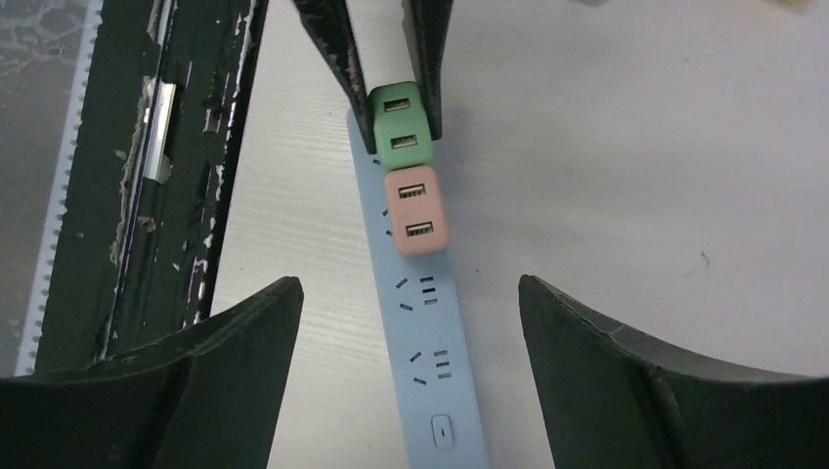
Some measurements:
Input: If you slide a card upward over the picture from the bottom, which of the pale blue power strip or the green plug disappears sooner?
Output: the pale blue power strip
Input: Suppose you tipped the photo onto its side so its top edge faced right. Which of the green plug or the pale blue power strip would sit nearer the right edge?
Output: the green plug
